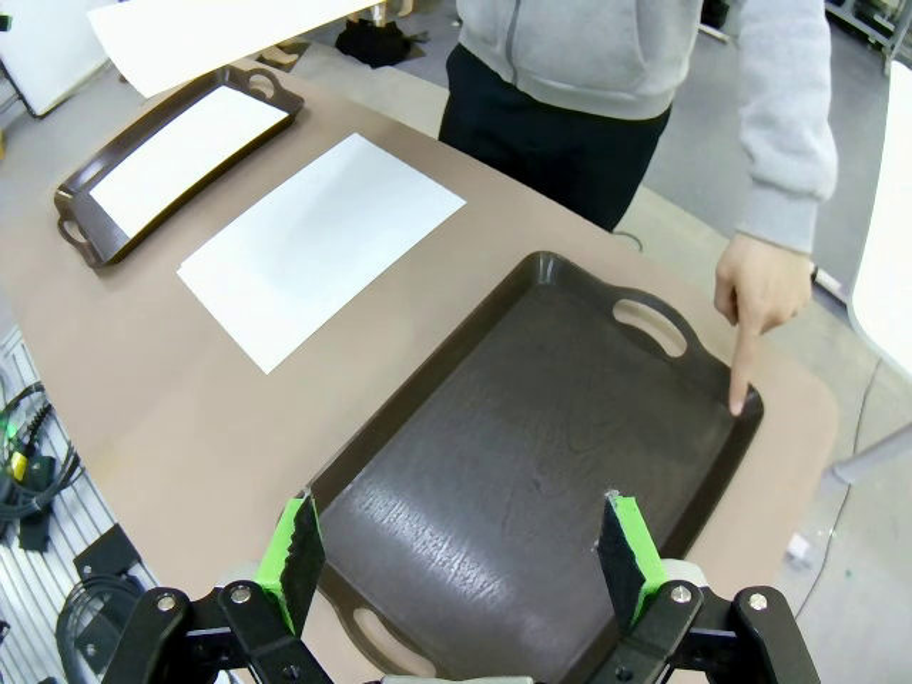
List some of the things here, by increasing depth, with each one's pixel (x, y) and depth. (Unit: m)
- large dark brown tray: [463, 515], 0.429 m
- white paper sheet: [274, 275], 0.558 m
- small dark brown tray: [83, 224], 0.620 m
- white paper sheet: [223, 121], 0.697 m

